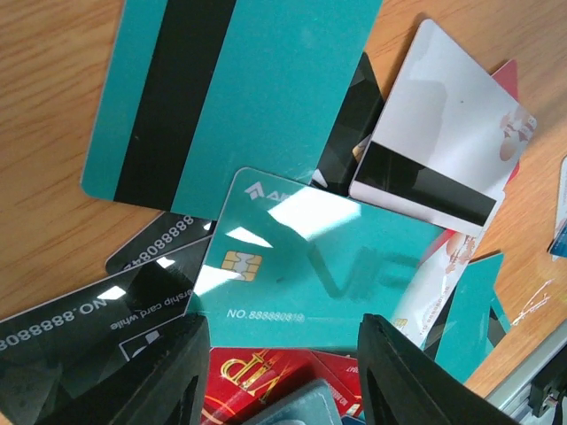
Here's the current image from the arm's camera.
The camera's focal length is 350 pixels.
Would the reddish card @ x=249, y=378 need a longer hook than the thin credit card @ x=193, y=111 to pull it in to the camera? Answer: Yes.
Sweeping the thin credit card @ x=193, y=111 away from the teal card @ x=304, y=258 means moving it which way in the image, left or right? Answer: Left.
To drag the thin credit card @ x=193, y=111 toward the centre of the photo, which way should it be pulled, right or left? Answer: Right.
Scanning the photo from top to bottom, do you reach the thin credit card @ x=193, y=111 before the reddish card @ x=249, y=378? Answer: Yes.
